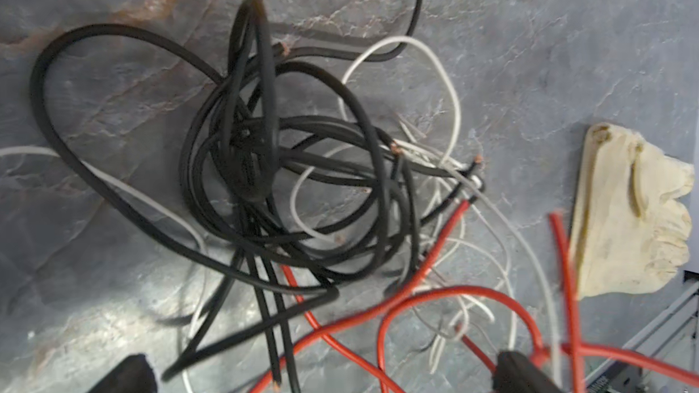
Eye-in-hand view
Looking at this wrist camera image, in which direction, left or right, would the beige cloth at (x=632, y=223) have to be shifted to sit in line with the gripper? left
Hey, if I nudge the gripper 10 cm forward, are the fingertips going to end up short of the beige cloth at (x=632, y=223)? Write 1 for yes and 0 for no. 1
